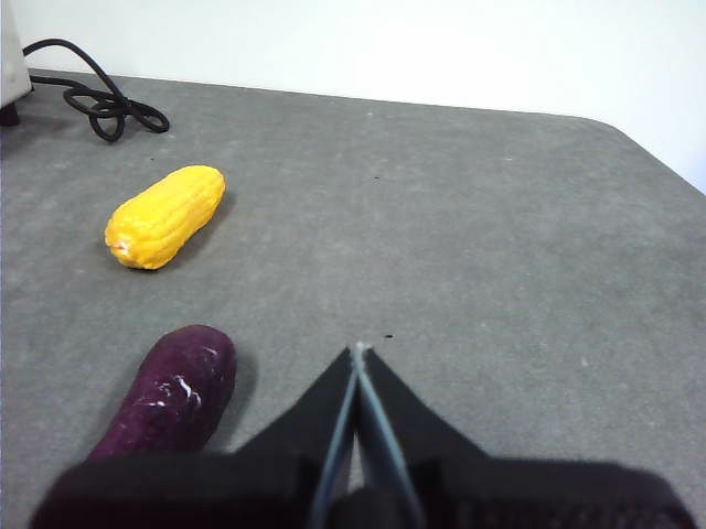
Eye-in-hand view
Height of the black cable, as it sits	1.6 inches
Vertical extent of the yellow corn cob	1.6 inches
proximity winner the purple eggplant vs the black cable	The purple eggplant
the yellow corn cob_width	1.7 inches
